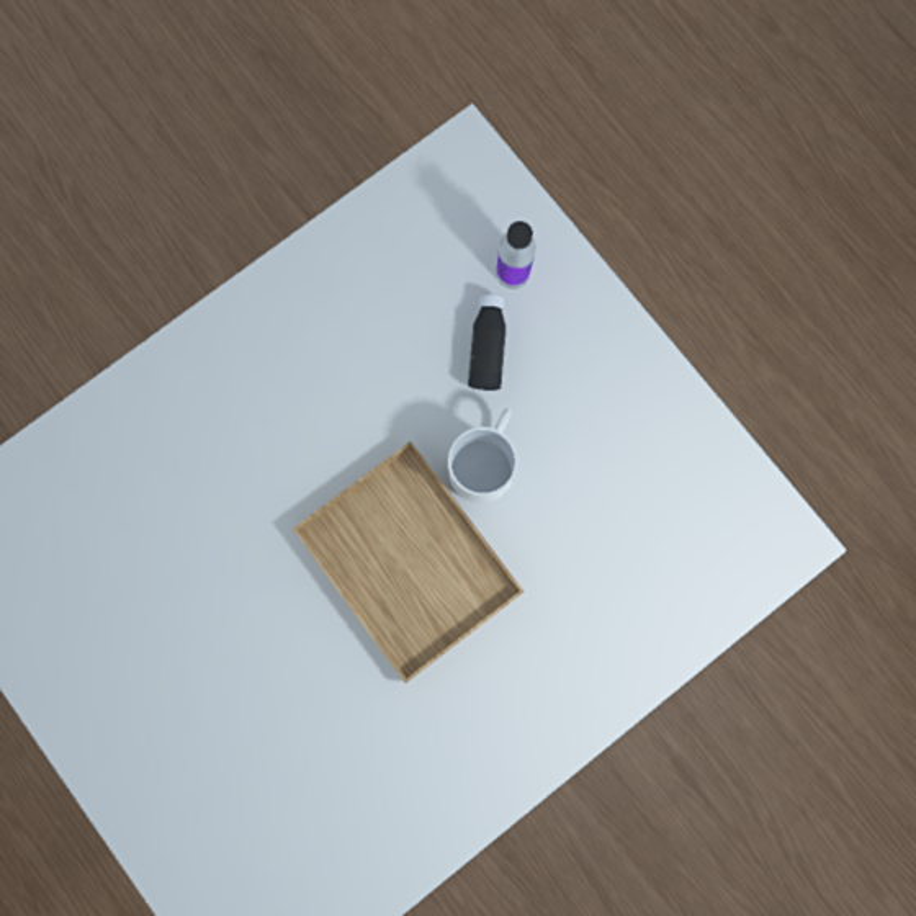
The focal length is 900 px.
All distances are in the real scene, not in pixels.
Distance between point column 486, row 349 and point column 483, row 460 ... 138 millimeters
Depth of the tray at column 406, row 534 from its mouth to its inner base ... 23 millimeters
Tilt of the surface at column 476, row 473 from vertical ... 90 degrees
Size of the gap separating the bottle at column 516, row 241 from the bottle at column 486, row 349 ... 23 millimeters
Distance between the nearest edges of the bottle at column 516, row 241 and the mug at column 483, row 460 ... 167 millimeters
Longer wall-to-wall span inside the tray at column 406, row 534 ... 222 millimeters
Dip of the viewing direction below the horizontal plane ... 82 degrees
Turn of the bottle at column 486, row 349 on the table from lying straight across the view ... 85 degrees
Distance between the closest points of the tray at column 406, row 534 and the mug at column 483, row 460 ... 9 millimeters
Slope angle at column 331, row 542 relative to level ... 0 degrees
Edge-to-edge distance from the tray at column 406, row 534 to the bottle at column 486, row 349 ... 100 millimeters
